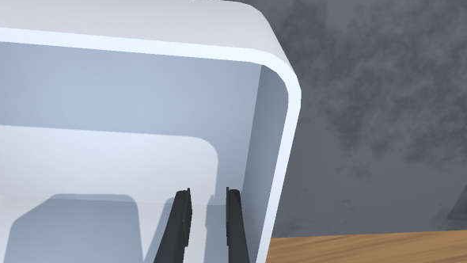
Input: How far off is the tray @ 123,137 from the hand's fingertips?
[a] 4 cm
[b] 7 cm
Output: [a]
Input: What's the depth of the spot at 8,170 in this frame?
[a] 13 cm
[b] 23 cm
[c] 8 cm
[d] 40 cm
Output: [a]
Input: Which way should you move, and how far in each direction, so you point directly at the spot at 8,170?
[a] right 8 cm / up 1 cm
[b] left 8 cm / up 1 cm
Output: [b]
